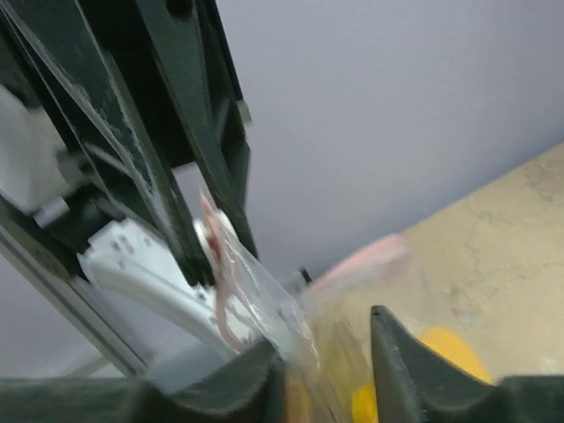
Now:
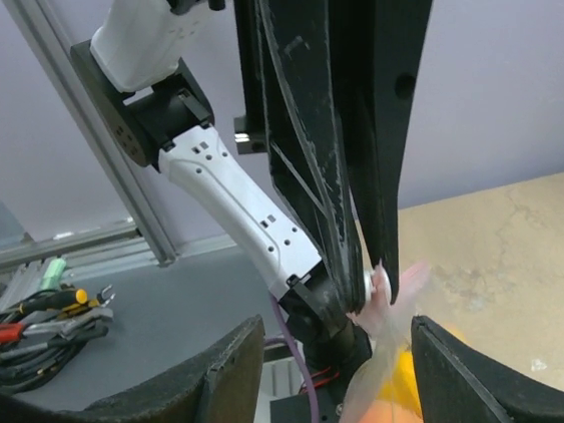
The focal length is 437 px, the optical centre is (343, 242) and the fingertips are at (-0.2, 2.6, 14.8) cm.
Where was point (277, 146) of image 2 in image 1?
[87, 143]
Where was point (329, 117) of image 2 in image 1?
[94, 55]
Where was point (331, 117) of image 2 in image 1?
[97, 55]
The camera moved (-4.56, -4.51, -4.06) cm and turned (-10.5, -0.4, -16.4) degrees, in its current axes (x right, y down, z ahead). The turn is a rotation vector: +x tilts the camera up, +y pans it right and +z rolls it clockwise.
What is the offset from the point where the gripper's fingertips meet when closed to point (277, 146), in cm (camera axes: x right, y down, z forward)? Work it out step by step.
Same point in image 1: (87, 143)
Lens distortion: small
Without the rotation = (87, 143) rotated by (10.5, 0.4, 16.4) degrees = (124, -19)
Parallax in y = -19 - 146 = -165 px
Pixels from centre = -19 - 242 = -261 px
Depth = (focal length × move down - pixels from centre × move ahead) / parallax = (437 × (-4.51) - (-261) × (-4.06)) / (-165) = (-1970.87 - 1059.66) / (-165) = -3030.53 / (-165) = 18.4 cm
Right of the camera = (x - centre x) × depth / focal length = (277 - 343) × 18.4 / 437 = -2.8 cm
Down from the camera = (y - centre y) × depth / focal length = (146 - 242) × 18.4 / 437 = -4.0 cm
Offset = (right, down, depth) - fingertips = (-2.8, -4.0, 18.4) - (-0.2, 2.6, 14.8) = (-2.6, -6.6, 3.6) cm
Between the fingers? no
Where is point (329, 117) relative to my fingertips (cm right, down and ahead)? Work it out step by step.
Same point in image 1: (94, 55)
Lens distortion: small
Without the rotation = (94, 55) rotated by (10.5, 0.4, 16.4) degrees = (151, -121)
Parallax in y = -121 - 117 = -238 px
Pixels from centre = -121 - 242 = -363 px
Depth = (focal length × move down - pixels from centre × move ahead) / parallax = (437 × (-4.51) - (-363) × (-4.06)) / (-238) = (-1970.87 - 1473.78) / (-238) = -3444.65 / (-238) = 14.5 cm
Right of the camera = (x - centre x) × depth / focal length = (329 - 343) × 14.5 / 437 = -0.5 cm
Down from the camera = (y - centre y) × depth / focal length = (117 - 242) × 14.5 / 437 = -4.1 cm
Offset = (right, down, depth) - fingertips = (-0.5, -4.1, 14.5) - (-0.2, 2.6, 14.8) = (-0.3, -6.7, -0.3) cm
Between the fingers? no
